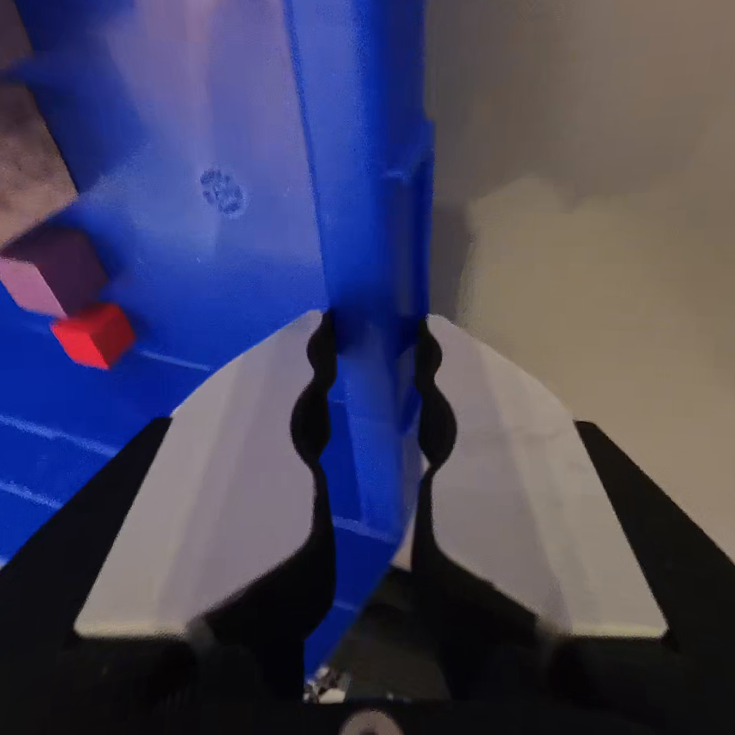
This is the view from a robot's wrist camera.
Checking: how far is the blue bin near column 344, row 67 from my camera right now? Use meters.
0.08 m from the camera.
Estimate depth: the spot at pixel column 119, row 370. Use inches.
It's 9 in away.
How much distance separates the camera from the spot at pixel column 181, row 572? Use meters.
Somewhere near 0.07 m.
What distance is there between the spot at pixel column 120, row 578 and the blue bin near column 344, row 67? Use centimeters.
Approximately 8 cm.
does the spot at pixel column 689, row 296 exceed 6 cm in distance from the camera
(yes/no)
yes
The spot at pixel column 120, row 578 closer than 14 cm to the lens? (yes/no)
yes
